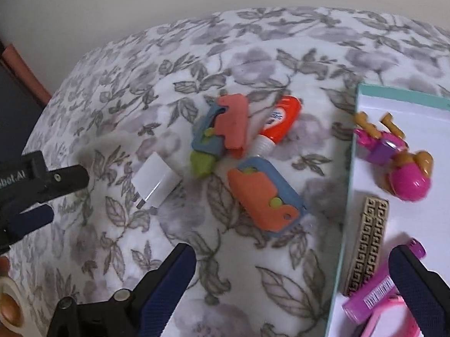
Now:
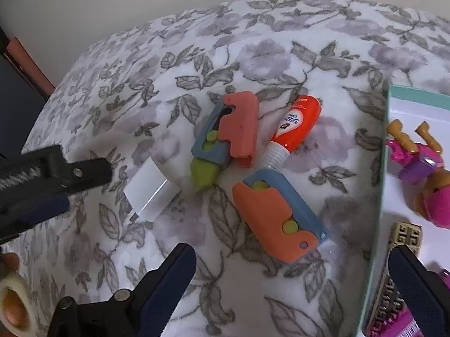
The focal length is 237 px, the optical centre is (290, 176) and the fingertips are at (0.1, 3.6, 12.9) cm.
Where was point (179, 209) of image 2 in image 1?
[180, 195]
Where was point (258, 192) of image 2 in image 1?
[249, 175]
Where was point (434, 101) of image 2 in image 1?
[401, 96]
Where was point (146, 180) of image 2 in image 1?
[150, 172]
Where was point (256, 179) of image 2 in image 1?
[247, 165]
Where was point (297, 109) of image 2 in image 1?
[281, 108]
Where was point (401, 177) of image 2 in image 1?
[368, 160]
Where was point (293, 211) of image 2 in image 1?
[278, 191]
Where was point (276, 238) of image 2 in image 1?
[265, 213]
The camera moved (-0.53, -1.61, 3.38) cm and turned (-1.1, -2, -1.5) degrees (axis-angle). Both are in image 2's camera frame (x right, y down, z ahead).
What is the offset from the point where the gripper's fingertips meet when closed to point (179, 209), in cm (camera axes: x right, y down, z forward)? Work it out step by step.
Match in image 1: (180, 195)
Lens distortion: large, but it has little effect on this depth
Corrected for the turn = (180, 195) rotated by (1.1, 2, 1.5) degrees = (190, 187)
Shift in y = 187 - 209 = -22 px
Pixels from centre = 187 - 176 = 11 px
Depth = (focal length · move down - pixels from centre · move ahead) / shift = (237 · (-1.61) - 11 · 3.38) / (-22) = (-381.57 - 37.18) / (-22) = -418.75 / (-22) = 19.0 cm
Right of the camera ≈ -9.7 cm
Down from the camera ≈ 2.9 cm
Offset = (right, down, depth) - fingertips = (-9.7, 2.9, 19.0) - (0.1, 3.6, 12.9) = (-9.8, -0.7, 6.1) cm
Between the fingers? no
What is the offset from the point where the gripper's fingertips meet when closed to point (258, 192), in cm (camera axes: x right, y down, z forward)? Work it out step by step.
Match in image 1: (249, 175)
Lens distortion: small
Corrected for the turn = (249, 175) rotated by (1.1, 2, 1.5) degrees = (258, 170)
Shift in y = 170 - 192 = -22 px
Pixels from centre = 170 - 176 = -6 px
Depth = (focal length · move down - pixels from centre · move ahead) / shift = (237 · (-1.61) - (-6) · 3.38) / (-22) = (-381.57 - (-20.28)) / (-22) = -361.29 / (-22) = 16.4 cm
Right of the camera = (x - centre x) · depth / focal length = (258 - 290) · 16.4 / 237 = -2.2 cm
Down from the camera = (y - centre y) · depth / focal length = (192 - 176) · 16.4 / 237 = 1.1 cm
Offset = (right, down, depth) - fingertips = (-2.2, 1.1, 16.4) - (0.1, 3.6, 12.9) = (-2.3, -2.5, 3.5) cm
Between the fingers? no
